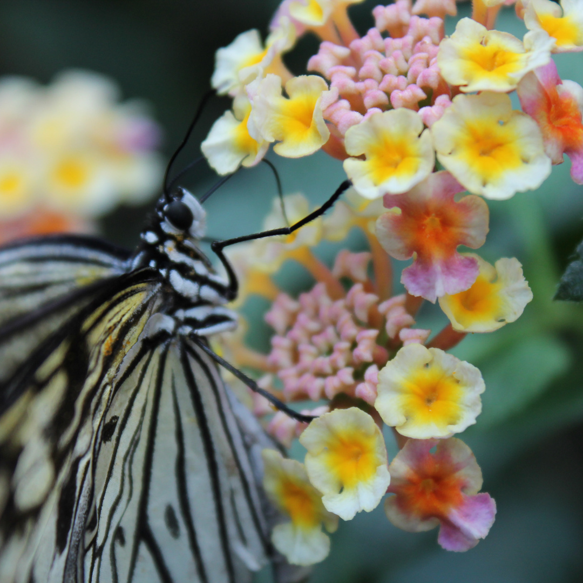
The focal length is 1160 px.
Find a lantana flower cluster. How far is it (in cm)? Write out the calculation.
Position in the image: (374, 367)
Opposite edges: (326, 556), (385, 199)
Apparent size = √((385 - 326)² + (556 - 199)²) = 362 px
Actual size ≈ 2.4 cm
Distance = focal length · actual size / apparent size = 1160 · 2.4 / 362 = 7.7 cm
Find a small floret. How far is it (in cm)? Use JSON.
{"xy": [433, 235], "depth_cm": 7.4}
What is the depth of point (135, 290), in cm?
8.5
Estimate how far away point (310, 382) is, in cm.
8.3
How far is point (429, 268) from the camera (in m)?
0.074
